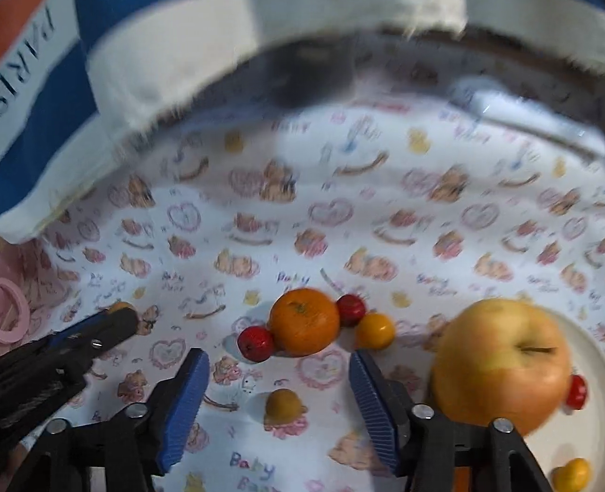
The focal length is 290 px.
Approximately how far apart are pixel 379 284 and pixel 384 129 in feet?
0.443

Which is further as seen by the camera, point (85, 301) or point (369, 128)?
point (85, 301)

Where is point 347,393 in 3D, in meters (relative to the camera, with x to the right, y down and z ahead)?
(0.033, 0.100, 0.179)

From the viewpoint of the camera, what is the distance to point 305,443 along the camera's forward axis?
0.154 metres

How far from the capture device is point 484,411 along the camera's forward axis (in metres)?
0.102

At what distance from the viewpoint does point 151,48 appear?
0.087 m

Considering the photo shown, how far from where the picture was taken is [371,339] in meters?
0.192

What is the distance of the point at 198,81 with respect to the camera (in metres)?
0.108

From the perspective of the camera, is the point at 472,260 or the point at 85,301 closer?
the point at 472,260

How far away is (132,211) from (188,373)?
0.728ft

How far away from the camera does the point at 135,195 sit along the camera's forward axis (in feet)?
0.784

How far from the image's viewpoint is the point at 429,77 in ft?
0.786

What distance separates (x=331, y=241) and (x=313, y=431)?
16.3 cm

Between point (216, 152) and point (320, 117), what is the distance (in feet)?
0.269

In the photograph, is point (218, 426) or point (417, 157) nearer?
point (218, 426)

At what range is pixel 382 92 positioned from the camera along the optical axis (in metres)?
0.231

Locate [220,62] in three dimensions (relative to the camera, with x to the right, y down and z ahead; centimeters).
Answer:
(-3.6, -8.9, 11.5)

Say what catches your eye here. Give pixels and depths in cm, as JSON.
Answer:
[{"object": "orange", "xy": [304, 321], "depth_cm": 19.1}, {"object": "large apple", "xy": [501, 366], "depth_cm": 10.2}, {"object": "small yellow-brown fruit", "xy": [281, 405], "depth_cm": 16.0}]
